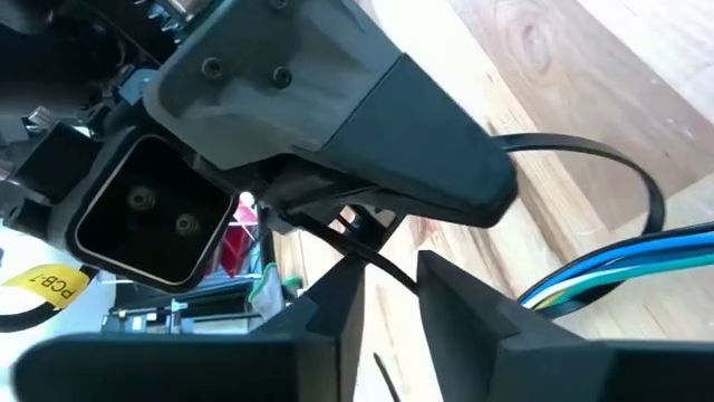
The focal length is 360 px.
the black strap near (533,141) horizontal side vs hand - right
